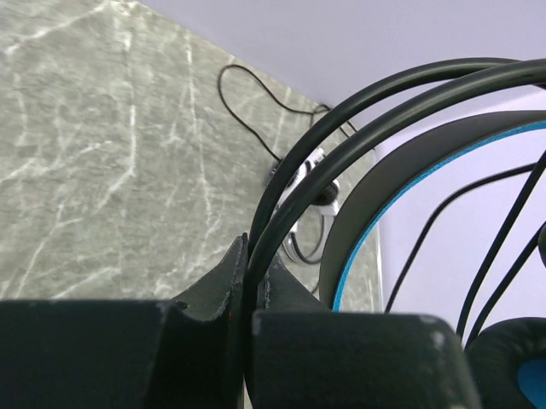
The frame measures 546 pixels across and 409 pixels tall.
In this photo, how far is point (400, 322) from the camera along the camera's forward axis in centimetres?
3.3

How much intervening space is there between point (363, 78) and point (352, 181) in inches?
9.67

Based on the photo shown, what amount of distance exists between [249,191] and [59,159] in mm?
291

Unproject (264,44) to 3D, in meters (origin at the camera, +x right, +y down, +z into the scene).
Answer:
(-0.012, -0.288, 0.589)

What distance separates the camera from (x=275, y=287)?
0.296ft

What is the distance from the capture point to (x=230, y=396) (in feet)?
0.246

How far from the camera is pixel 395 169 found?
12.4cm

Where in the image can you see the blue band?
(363,221)

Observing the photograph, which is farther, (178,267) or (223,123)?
(223,123)

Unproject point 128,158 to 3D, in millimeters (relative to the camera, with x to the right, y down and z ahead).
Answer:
(-193, -66, 448)

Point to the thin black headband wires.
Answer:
[281, 213]

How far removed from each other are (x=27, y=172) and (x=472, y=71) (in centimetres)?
42.5

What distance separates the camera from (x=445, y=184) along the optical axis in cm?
82.7

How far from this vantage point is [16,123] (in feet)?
1.205

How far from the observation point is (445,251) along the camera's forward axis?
80.4 centimetres

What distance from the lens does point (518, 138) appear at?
2.385 feet

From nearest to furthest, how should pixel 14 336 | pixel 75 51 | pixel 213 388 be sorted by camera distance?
pixel 14 336
pixel 213 388
pixel 75 51

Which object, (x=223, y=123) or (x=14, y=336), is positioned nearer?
(x=14, y=336)

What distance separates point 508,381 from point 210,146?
18.93 inches
